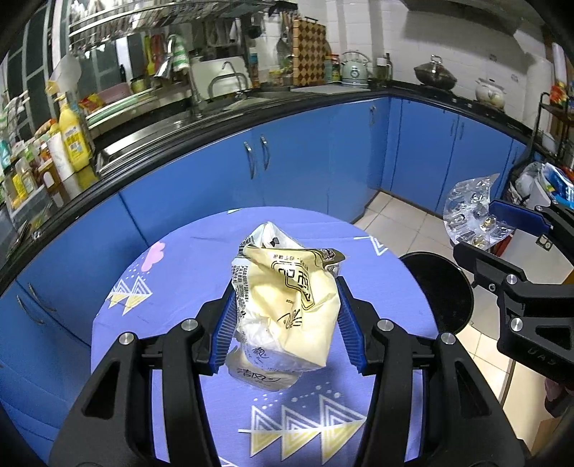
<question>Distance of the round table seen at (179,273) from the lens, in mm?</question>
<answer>371mm.</answer>
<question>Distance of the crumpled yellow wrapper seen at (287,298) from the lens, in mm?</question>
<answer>92mm.</answer>
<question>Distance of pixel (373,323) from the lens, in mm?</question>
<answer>75mm.</answer>
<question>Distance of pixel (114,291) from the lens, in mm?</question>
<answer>334mm.</answer>
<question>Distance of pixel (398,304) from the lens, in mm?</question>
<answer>291mm.</answer>
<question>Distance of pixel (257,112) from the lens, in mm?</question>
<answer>545mm.</answer>
